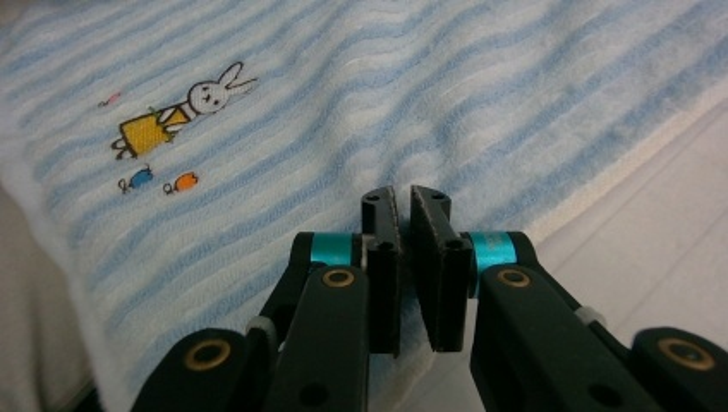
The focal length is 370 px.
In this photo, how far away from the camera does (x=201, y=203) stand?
133 mm

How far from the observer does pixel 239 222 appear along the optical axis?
0.412ft

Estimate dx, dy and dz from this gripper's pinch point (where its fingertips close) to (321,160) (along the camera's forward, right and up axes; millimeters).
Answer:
(20, -23, 22)

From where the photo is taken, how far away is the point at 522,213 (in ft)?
0.370

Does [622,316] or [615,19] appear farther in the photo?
[615,19]

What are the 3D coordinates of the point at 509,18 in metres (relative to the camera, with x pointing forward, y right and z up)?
(0.165, 0.065, 0.084)

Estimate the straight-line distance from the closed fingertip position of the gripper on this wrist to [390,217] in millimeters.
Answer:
24

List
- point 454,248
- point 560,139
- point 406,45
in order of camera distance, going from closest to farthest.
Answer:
point 454,248 → point 560,139 → point 406,45

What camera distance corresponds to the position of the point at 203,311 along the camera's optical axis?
4.28 inches

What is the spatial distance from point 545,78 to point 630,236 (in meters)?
0.072

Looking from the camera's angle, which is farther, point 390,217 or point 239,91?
point 239,91

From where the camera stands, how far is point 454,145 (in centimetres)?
12.5

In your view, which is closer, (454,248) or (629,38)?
(454,248)

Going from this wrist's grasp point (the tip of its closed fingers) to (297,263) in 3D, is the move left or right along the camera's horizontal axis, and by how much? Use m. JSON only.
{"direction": "left", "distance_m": 0.023}

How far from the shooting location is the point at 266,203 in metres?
0.128

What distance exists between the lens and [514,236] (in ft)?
0.264

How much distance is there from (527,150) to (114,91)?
18.4 centimetres

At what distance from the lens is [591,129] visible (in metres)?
0.145

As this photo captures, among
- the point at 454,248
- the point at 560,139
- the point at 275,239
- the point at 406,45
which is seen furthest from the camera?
the point at 406,45

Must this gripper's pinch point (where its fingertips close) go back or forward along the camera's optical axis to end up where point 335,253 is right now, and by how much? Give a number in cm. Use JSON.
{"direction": "back", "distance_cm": 3.1}

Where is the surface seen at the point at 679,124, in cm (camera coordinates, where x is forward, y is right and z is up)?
(14.2, 12.1, 3.1)

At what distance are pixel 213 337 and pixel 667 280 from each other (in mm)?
145

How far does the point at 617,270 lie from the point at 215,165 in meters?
0.151

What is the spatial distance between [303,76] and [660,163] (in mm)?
147

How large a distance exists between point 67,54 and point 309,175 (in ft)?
0.549

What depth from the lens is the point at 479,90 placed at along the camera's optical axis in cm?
15.3

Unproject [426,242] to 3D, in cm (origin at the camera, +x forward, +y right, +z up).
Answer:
(8.4, 1.4, -0.8)
